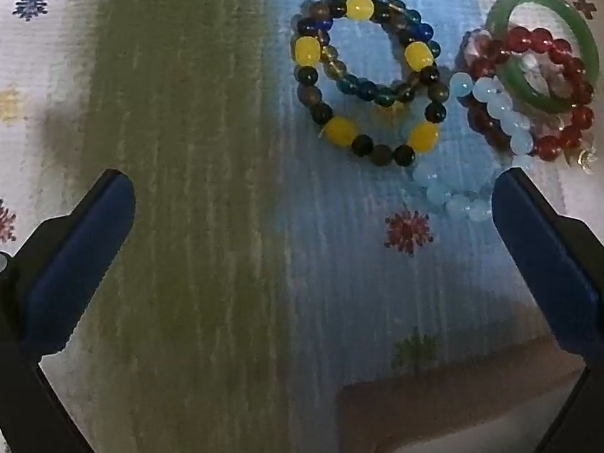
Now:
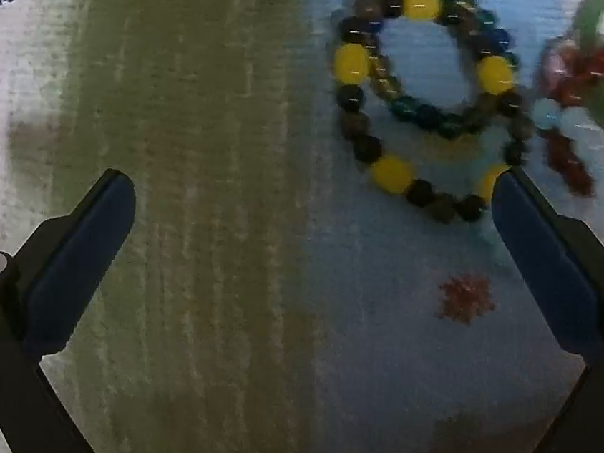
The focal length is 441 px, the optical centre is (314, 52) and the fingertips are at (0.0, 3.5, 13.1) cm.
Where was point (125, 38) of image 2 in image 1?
[139, 37]
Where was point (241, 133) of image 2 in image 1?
[227, 102]
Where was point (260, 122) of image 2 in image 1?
[241, 95]
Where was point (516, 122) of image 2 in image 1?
[434, 88]
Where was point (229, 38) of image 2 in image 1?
[217, 36]
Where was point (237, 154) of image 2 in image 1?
[225, 118]
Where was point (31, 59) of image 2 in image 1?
[66, 54]
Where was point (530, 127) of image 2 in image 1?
[447, 93]
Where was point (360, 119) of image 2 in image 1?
[314, 91]
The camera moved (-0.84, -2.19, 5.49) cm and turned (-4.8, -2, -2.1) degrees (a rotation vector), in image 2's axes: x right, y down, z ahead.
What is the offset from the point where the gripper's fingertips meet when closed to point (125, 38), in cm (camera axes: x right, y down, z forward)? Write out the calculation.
In image 1: (139, 37)
Lens distortion: large, but it mostly cancels out here
Without the rotation = (139, 37) rotated by (4.8, 2, 2.1) degrees = (157, -6)
Shift in y = -6 - 38 = -44 px
Pixels from centre = -6 - 52 = -58 px
Depth = (focal length * move down - pixels from centre * move ahead) / shift = (441 * (-2.19) - (-58) * 5.49) / (-44) = (-965.79 - (-318.42)) / (-44) = -647.37 / (-44) = 14.7 cm
Right of the camera ≈ -6.7 cm
Down from the camera ≈ -0.5 cm
From the fingertips = (right, down, depth) - fingertips = (-6.7, -0.5, 14.7) - (0.0, 3.5, 13.1) = (-6.7, -4.0, 1.6) cm
Would the fingertips close on that exact spot? no
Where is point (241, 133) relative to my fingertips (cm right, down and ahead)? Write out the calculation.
In image 1: (227, 102)
Lens distortion: small
Without the rotation = (227, 102) rotated by (4.8, 2, 2.1) degrees = (242, 62)
Shift in y = 62 - 133 = -71 px
Pixels from centre = 62 - 52 = 10 px
Depth = (focal length * move down - pixels from centre * move ahead) / shift = (441 * (-2.19) - 10 * 5.49) / (-71) = (-965.79 - 54.9) / (-71) = -1020.69 / (-71) = 14.4 cm
Right of the camera = (x - centre x) * depth / focal length = (241 - 314) * 14.4 / 441 = -2.4 cm
Down from the camera = (y - centre y) * depth / focal length = (133 - 52) * 14.4 / 441 = 2.6 cm
From the fingertips = (right, down, depth) - fingertips = (-2.4, 2.6, 14.4) - (0.0, 3.5, 13.1) = (-2.4, -0.9, 1.3) cm
Would the fingertips close on that exact spot? no
